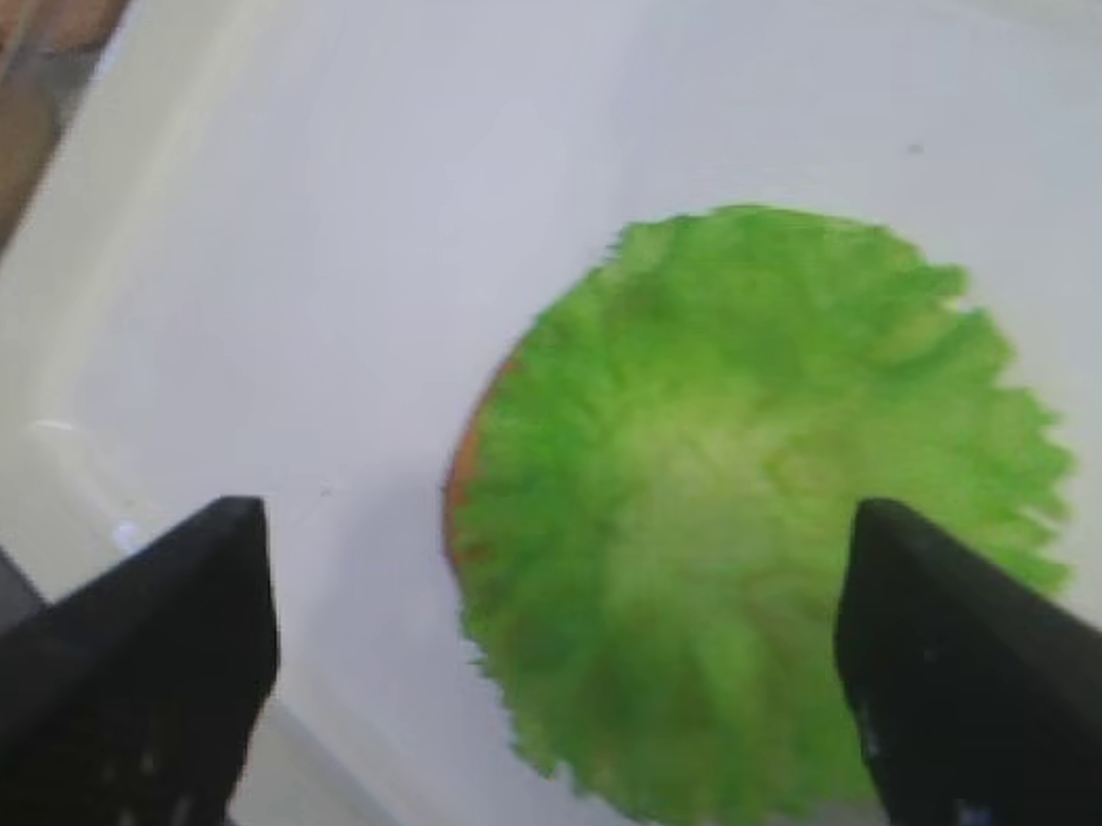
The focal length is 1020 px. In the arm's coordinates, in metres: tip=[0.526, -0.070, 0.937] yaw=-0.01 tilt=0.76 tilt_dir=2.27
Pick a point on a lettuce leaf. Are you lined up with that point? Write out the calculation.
Lettuce leaf: at (757, 514)
Where the gripper would land if it went straight down: (772, 565)
Offset right in the image ≈ -0.003 m
Offset up in the image ≈ 0.009 m
Image right, in the arm's axes = (cos(yaw), sin(yaw)) = (cos(-0.01), sin(-0.01)) = (1.000, -0.010)
Image up, in the arm's axes = (-sin(yaw), cos(yaw)) = (0.010, 1.000)
Move = offset right × image right + offset up × image up = -0.003 × (1.000, -0.010) + 0.009 × (0.010, 1.000) = (-0.003, 0.009) m
Goal = tip + move = (0.526, -0.070) + (-0.003, 0.009) = (0.523, -0.061) m
Length of the move = √((-0.003)² + 0.009²) = 0.009 m
Lined up (within 0.02 m)? 0.009 < 0.02, so yes
